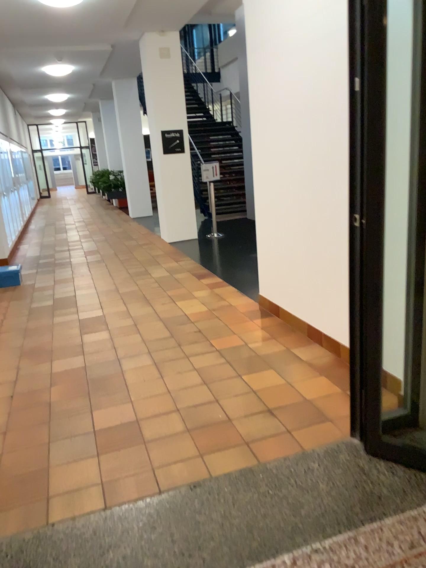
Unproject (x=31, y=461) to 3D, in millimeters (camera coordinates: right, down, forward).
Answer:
(-964, 979, 2502)

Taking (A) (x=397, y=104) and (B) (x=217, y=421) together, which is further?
(B) (x=217, y=421)

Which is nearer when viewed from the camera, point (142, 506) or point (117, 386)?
point (142, 506)

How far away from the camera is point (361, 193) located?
2.06m

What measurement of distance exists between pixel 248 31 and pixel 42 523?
3901 millimetres

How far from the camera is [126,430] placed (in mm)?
2705

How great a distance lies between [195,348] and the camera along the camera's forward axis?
12.6 ft

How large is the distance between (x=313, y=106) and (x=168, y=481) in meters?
2.54

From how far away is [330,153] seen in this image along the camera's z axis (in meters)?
3.13

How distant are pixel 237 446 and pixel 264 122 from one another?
2695 mm

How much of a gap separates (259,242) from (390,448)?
8.23 feet

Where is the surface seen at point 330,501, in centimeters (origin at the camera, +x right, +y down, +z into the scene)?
(52, 97, 205)

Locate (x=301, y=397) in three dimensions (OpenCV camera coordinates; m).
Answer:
(0.56, 0.74, 2.91)

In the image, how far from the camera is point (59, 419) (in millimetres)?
2893

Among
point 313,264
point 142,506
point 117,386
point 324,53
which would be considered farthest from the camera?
point 313,264

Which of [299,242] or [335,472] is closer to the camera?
[335,472]

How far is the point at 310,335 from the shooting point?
12.6 feet

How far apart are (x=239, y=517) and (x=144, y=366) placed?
1.74 m

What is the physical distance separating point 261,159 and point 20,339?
109 inches

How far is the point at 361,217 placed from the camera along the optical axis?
208 cm

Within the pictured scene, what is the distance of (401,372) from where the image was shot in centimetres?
282

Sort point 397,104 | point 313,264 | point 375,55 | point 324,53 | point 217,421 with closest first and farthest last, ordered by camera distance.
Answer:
point 375,55
point 397,104
point 217,421
point 324,53
point 313,264

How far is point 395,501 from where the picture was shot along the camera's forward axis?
2016 mm
